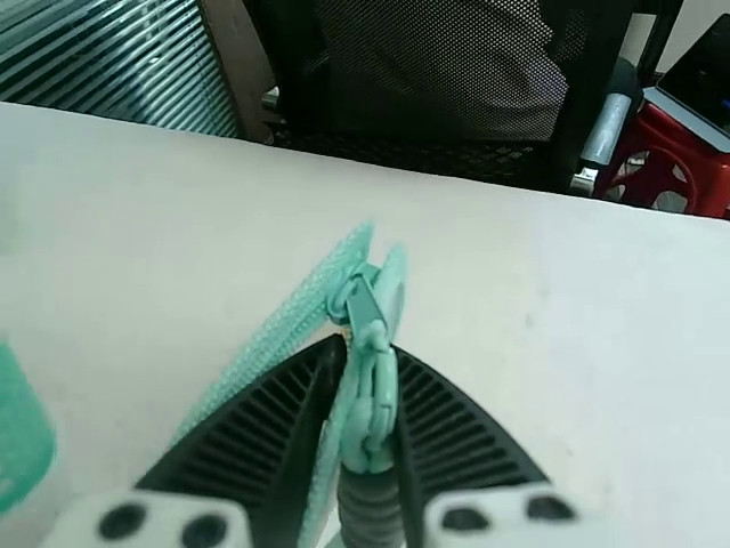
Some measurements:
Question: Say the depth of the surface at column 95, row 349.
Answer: roughly 37.5 centimetres

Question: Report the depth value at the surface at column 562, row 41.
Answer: roughly 53.7 centimetres

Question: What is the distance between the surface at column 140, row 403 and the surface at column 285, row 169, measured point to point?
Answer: roughly 27.0 centimetres

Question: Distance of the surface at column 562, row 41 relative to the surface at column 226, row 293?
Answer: roughly 42.5 centimetres

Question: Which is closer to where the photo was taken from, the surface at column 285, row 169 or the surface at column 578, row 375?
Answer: the surface at column 578, row 375

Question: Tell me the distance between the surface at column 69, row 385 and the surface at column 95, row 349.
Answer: roughly 3.1 centimetres

